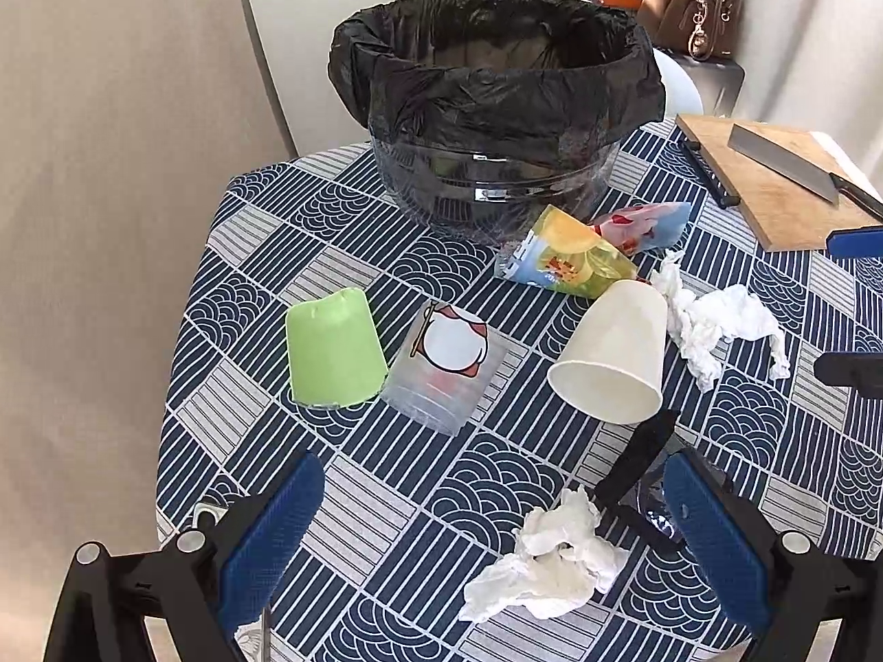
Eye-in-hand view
Of the wooden cutting board and the white paper cup located at column 613, row 362, the one sitting further away is the wooden cutting board.
Of the black bag and the orange snack packet, the one sitting further away is the orange snack packet.
The real-world length of the orange snack packet comes to approximately 9.2 cm.
The distance between the lens and the green cup located at column 333, row 347 is 29.8 cm.
